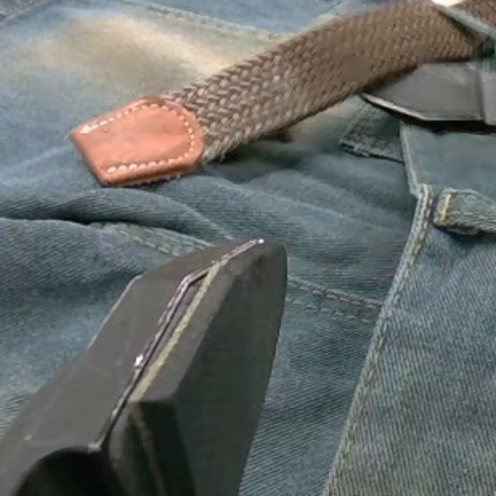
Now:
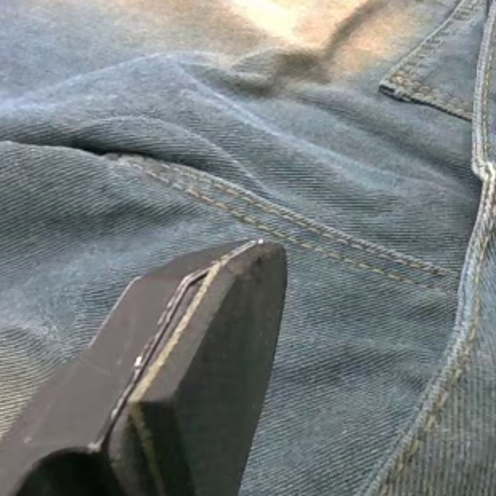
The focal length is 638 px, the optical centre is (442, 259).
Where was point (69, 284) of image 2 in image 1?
[71, 350]
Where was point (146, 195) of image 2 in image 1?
[136, 260]
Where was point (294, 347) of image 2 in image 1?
[283, 389]
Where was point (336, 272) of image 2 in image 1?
[315, 320]
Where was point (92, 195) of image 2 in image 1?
[84, 263]
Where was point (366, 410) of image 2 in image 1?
[351, 443]
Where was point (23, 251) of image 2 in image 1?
[19, 319]
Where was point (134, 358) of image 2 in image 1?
on the gripper
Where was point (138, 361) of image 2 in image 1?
on the gripper
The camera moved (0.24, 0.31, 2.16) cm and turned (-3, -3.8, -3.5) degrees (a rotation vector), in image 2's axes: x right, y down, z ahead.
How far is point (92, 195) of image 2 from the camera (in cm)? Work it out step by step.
In image 1: (84, 263)
Lens distortion: small
Corrected for the turn = (84, 263) rotated by (3, 3.8, 3.5) degrees = (138, 210)
Disparity in x = 138 - 92 = 46 px
Pixels from centre = 138 - 442 = -304 px
Depth = (focal length * move right - pixels from centre * move ahead) / disparity = (638 * 0.24 - (-304) * 2.16) / 46 = (153.12 - (-656.64)) / 46 = 809.76 / 46 = 17.6 cm
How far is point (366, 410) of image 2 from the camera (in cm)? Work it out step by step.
In image 1: (351, 443)
Lens distortion: small
Corrected for the turn = (351, 443) rotated by (3, 3.8, 3.5) degrees = (385, 402)
Disparity in x = 385 - 366 = 19 px
Pixels from centre = 385 - 442 = -57 px
Depth = (focal length * move right - pixels from centre * move ahead) / disparity = (638 * 0.24 - (-57) * 2.16) / 19 = (153.12 - (-123.12)) / 19 = 276.24 / 19 = 14.5 cm
